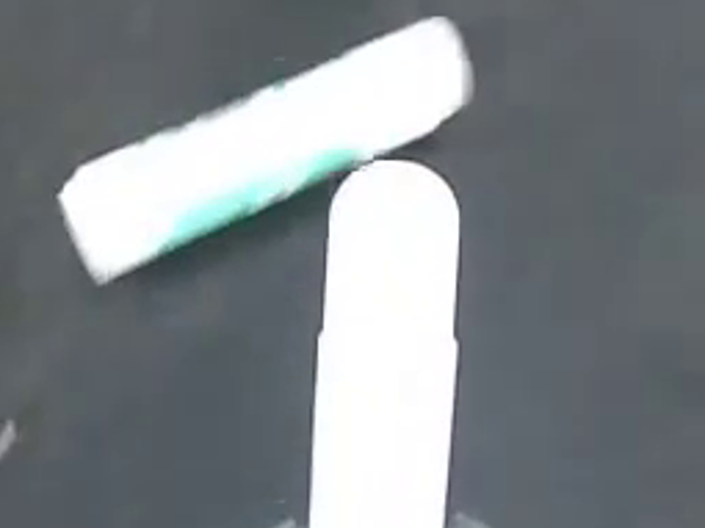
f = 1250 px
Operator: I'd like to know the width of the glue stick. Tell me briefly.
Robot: The real width of the glue stick is roughly 2.3 centimetres.
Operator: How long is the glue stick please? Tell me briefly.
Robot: A ruler laid along the glue stick would read about 9.7 centimetres.
